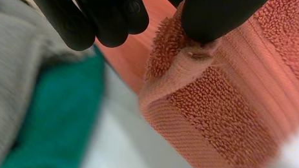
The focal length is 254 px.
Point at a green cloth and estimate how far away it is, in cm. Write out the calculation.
Location: (49, 151)
Edge pixels: (27, 114), (87, 144)
Size in the image = sqrt((87 - 27)^2 + (144 - 114)^2) = 67 px
True size ≈ 6.2 cm
Depth = focal length * true size / size in the image = 254 * 6.2 / 67 = 23.5 cm
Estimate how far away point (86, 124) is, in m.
0.240
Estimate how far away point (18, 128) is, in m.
0.231
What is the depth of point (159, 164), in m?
0.224
